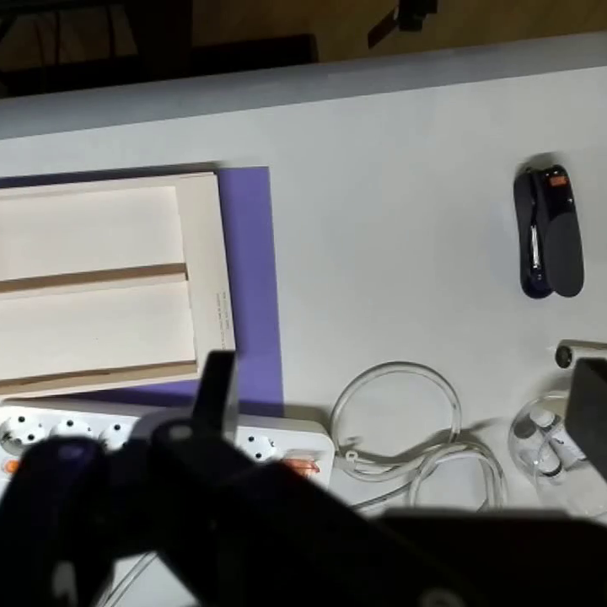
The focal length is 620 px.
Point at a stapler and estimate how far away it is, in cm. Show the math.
Location: (547, 224)
Endpoints: (543, 169), (553, 290)
Size in pixels = √((553 - 543)² + (290 - 169)²) = 121 px
Real size ≈ 11.5 cm
Depth = focal length · real size / size in pixels = 620 · 11.5 / 121 = 58.9 cm
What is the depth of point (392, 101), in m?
0.588
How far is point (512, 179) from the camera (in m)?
0.621
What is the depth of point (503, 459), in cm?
67.7
